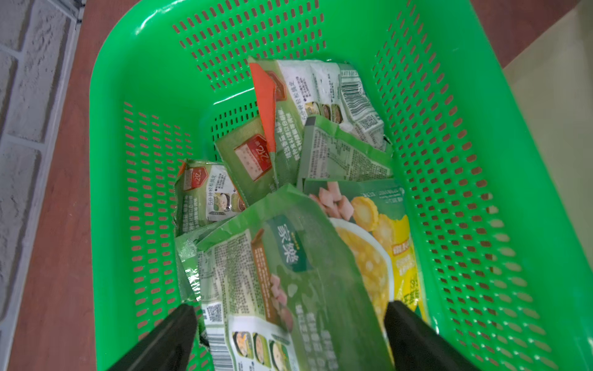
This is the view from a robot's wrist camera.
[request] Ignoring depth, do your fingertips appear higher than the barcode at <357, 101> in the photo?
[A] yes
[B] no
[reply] B
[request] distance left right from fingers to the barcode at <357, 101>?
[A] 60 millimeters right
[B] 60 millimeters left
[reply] A
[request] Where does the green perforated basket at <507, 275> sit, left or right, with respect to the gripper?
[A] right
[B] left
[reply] A
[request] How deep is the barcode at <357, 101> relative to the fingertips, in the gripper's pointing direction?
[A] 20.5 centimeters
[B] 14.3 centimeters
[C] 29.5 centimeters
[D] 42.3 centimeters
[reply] B
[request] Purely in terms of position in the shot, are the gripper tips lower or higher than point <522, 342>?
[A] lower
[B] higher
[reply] B
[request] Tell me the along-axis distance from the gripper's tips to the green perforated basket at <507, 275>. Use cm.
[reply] 2.0 centimeters
